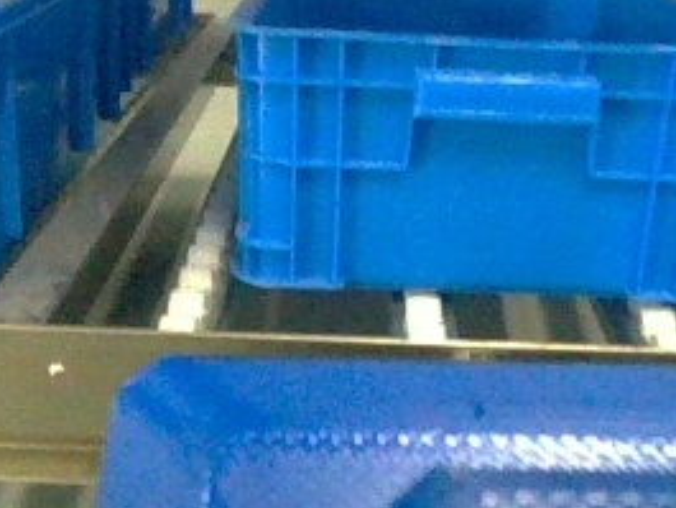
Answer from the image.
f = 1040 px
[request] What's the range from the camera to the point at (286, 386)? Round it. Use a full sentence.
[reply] By my estimate, the point at (286, 386) is 3 inches from the camera.
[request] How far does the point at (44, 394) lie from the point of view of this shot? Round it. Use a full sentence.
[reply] Relative to the camera, the point at (44, 394) sits at a depth of 22 inches.
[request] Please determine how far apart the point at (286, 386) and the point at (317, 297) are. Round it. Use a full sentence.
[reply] Between the point at (286, 386) and the point at (317, 297), the distance is 23 inches.
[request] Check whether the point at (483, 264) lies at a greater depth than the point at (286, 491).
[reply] Yes.
